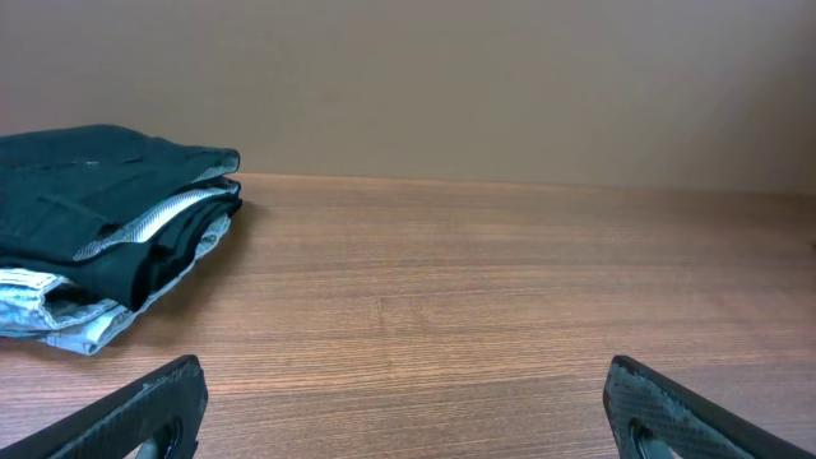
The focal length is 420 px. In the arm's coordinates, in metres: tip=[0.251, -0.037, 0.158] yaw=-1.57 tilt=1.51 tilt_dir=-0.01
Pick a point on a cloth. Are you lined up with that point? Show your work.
Cloth: at (55, 313)
Spot straight below the gripper: below the image
Error right in the image ≈ -0.216 m
Error up in the image ≈ 0.140 m
Image right, in the arm's axes = (cos(yaw), sin(yaw)) = (cos(-1.57), sin(-1.57)) = (0.001, -1.000)
Image up, in the arm's axes = (-sin(yaw), cos(yaw)) = (1.000, 0.001)
Move = error right · image right + error up · image up = -0.216 · (0.001, -1.000) + 0.140 · (1.000, 0.001) = (0.140, 0.216) m
Target = tip + move = (0.251, -0.037) + (0.140, 0.216) = (0.391, 0.179) m
Distance to move = √(0.140² + 0.216²) = 0.257 m
Lined up (within 0.02 m)? 0.257 ≥ 0.02, so no
